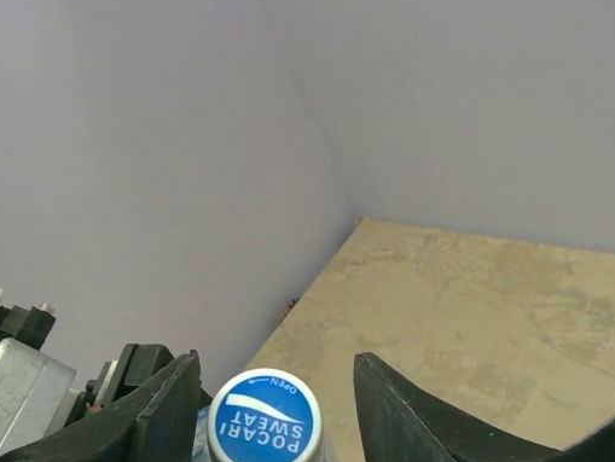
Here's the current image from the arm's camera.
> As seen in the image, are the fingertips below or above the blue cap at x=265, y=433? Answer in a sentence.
In the image, the fingertips are above the blue cap at x=265, y=433.
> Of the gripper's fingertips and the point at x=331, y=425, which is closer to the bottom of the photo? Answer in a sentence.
The point at x=331, y=425 is nearer the bottom of the photo than the gripper's fingertips.
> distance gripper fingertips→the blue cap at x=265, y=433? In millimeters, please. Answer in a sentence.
Measured at the fingertips, my distance to the blue cap at x=265, y=433 is 20 mm.
